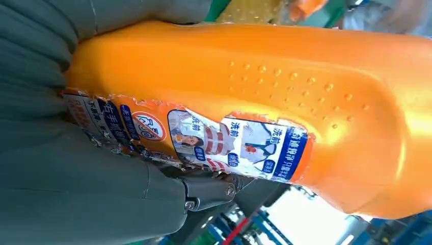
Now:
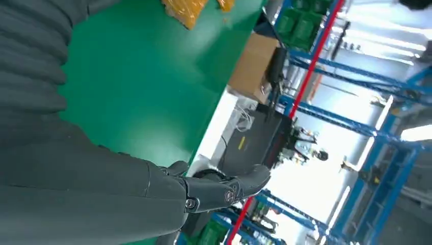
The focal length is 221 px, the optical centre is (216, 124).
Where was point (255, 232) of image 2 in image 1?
out of view
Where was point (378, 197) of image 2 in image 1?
out of view
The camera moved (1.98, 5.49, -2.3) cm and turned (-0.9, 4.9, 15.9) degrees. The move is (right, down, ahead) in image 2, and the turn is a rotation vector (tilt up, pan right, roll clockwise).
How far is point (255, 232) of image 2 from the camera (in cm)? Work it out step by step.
Match in image 1: out of view, so can't triangulate
Depth ~ 304.9 cm
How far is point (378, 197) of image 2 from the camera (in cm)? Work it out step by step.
Match in image 1: out of view, so can't triangulate
Depth ~ 247.0 cm
